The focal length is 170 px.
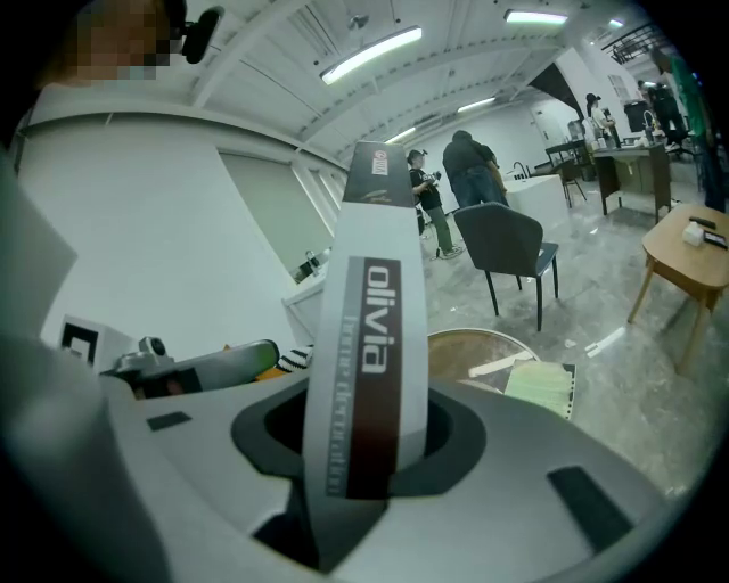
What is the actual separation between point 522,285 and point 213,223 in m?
2.379

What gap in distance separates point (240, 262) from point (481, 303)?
1864 millimetres

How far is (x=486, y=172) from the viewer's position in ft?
3.633

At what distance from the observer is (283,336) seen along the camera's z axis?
1.131 metres

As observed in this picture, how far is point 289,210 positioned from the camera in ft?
6.775

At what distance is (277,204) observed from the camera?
1.882m

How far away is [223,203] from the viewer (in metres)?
1.034

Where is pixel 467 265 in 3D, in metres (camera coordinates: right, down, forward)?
(1.241, -0.229, 1.878)

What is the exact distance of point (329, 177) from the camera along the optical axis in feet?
11.474

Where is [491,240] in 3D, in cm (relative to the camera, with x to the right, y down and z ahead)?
(62.5, -21.6, 71.8)

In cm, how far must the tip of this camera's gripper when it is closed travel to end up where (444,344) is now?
66.1

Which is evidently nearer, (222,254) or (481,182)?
(222,254)

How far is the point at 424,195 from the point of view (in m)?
2.095

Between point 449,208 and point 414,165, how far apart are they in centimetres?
302.9

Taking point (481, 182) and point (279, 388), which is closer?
point (279, 388)

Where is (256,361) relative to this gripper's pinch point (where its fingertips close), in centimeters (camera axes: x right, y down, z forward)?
(-8.0, 0.9, 1.4)

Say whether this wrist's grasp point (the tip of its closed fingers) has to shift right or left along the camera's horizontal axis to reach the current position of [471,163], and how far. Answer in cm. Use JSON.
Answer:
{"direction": "right", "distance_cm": 92.7}

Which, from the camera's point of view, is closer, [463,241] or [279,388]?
[279,388]

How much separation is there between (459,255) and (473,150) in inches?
55.01

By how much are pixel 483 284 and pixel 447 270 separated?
666mm

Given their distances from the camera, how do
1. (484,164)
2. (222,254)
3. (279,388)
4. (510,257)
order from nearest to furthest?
(279,388)
(510,257)
(222,254)
(484,164)

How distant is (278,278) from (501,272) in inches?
60.71

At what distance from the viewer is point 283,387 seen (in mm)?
69

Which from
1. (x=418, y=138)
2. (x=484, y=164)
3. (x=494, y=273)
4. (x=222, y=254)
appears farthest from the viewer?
(x=418, y=138)

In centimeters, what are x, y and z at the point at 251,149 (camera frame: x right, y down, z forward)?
(-139.1, -166.7, 155.9)

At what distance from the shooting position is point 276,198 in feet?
6.194

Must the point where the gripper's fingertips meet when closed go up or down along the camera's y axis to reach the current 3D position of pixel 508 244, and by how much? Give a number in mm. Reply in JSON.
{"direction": "up", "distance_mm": 240}
